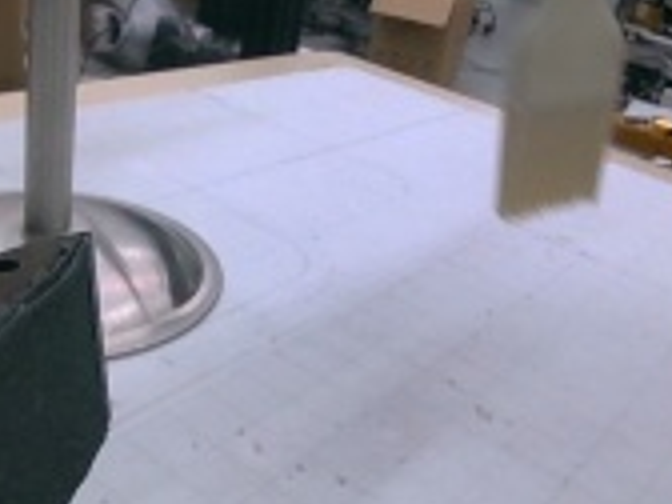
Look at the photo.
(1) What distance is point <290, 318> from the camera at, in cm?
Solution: ~37.2cm.
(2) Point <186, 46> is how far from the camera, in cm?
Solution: ~266.0cm.
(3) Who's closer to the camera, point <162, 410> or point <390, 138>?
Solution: Point <162, 410>.
